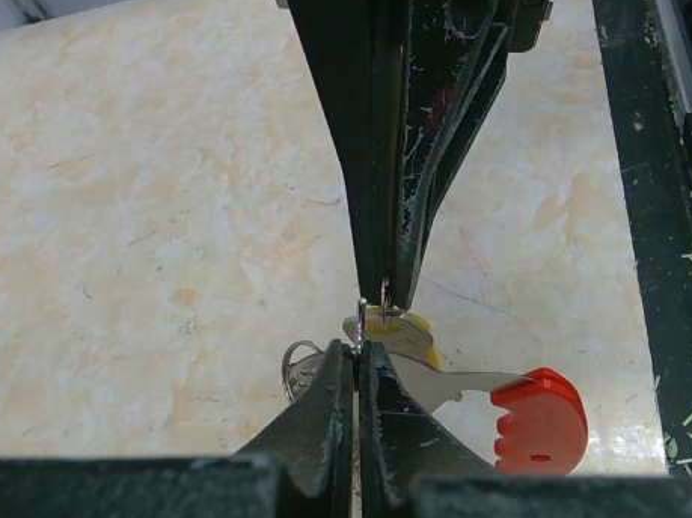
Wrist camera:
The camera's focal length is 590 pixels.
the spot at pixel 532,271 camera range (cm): 33
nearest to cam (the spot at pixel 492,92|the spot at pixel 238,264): spot at pixel 492,92
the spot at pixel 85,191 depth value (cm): 50
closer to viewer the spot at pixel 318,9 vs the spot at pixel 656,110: spot at pixel 318,9
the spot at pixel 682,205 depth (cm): 34
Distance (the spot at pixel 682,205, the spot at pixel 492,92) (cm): 23
